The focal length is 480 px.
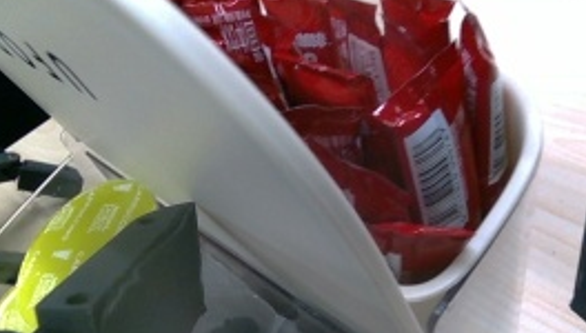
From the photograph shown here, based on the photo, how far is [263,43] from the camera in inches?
5.90

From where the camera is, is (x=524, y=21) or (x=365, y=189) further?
(x=524, y=21)

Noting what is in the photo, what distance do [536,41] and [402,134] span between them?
0.311 m

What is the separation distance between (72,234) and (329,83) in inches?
4.02

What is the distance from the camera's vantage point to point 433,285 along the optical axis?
0.289 feet

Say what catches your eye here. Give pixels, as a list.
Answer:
- white curved divider [154, 98]

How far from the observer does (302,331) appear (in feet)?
0.412

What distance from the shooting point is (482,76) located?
0.104 metres

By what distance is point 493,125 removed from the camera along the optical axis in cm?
11.1

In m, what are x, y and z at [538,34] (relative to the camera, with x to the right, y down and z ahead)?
(0.186, -0.101, 0.353)

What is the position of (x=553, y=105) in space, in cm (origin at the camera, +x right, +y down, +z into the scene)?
(16.9, -4.0, 29.7)

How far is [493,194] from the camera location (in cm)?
12.2

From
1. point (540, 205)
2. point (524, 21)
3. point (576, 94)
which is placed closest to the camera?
point (540, 205)

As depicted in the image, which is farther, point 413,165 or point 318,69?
point 318,69

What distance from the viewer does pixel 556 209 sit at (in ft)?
0.798

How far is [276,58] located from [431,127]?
5.7 cm

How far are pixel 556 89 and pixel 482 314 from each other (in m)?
0.244

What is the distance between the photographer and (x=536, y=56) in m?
0.337
